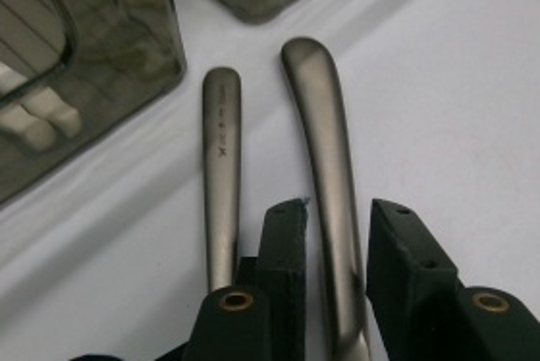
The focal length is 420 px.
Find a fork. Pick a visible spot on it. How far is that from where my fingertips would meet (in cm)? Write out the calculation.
Where the fingertips would meet: pixel (336, 236), depth ≈ 11.4 cm
Fork: pixel (222, 170), depth ≈ 13.2 cm
Forward = object depth − fingertip depth = 13.2 − 11.4 = 1.8 cm
Right of the fingertips ≈ -3.4 cm
Down from the fingertips ≈ -1.9 cm
Total distance = √(forward² + right² + down²) = √(1.8² + (-3.4)² + (-1.9)²) = 4.3 cm
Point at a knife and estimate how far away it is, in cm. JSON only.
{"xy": [326, 141], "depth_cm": 13.6}
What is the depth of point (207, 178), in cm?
13.0
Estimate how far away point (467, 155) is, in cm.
14.2
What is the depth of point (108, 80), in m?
0.12
